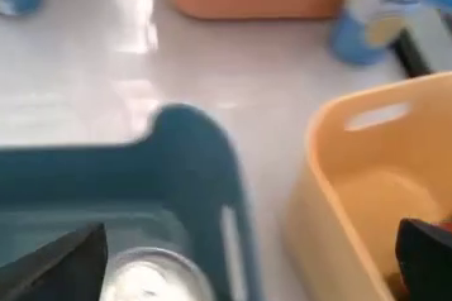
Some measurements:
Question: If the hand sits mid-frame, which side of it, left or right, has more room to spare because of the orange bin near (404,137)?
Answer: left

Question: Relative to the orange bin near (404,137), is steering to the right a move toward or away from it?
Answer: toward

